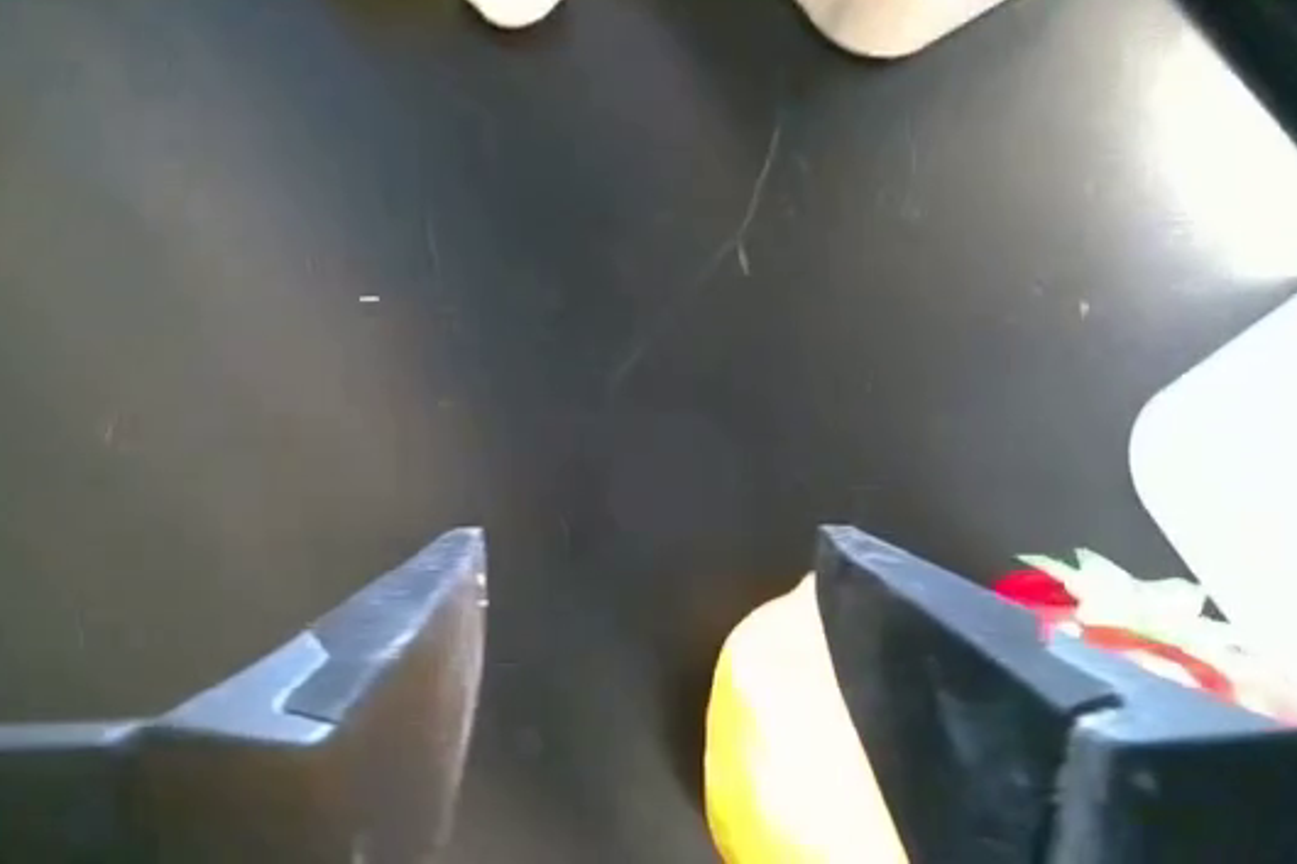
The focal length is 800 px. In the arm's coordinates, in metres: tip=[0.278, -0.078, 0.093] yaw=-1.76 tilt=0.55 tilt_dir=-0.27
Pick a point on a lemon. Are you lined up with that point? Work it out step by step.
Lemon: at (769, 715)
Spot straight below the gripper: (612, 568)
Offset right in the image ≈ 0.032 m
Offset up in the image ≈ -0.031 m
Image right, in the arm's axes = (cos(yaw), sin(yaw)) = (cos(-1.76), sin(-1.76)) = (-0.188, -0.982)
Image up, in the arm's axes = (-sin(yaw), cos(yaw)) = (0.982, -0.188)
Move = offset right × image right + offset up × image up = 0.032 × (-0.188, -0.982) + (-0.031) × (0.982, -0.188) = (-0.036, -0.026) m
Target = tip + move = (0.278, -0.078) + (-0.036, -0.026) = (0.242, -0.104) m
Length of the move = √((-0.036)² + (-0.026)²) = 0.044 m
Lined up (within 0.02 m)? 0.044 ≥ 0.02, so no
